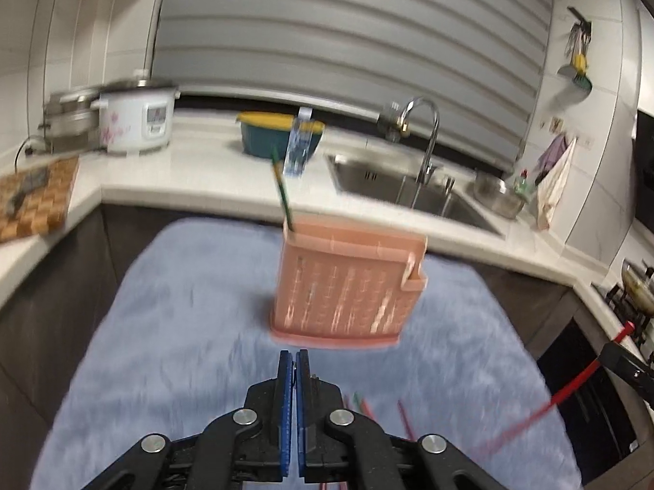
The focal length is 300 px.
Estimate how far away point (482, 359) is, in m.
0.39
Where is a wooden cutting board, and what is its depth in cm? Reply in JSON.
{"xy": [42, 212], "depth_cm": 37.8}
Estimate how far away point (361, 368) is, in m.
0.36
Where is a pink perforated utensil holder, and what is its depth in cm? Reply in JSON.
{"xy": [350, 282], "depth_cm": 32.6}
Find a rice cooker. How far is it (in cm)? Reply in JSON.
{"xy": [136, 108], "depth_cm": 62.8}
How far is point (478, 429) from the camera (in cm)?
29.1
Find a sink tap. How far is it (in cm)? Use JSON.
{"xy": [393, 119], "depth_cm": 77.5}
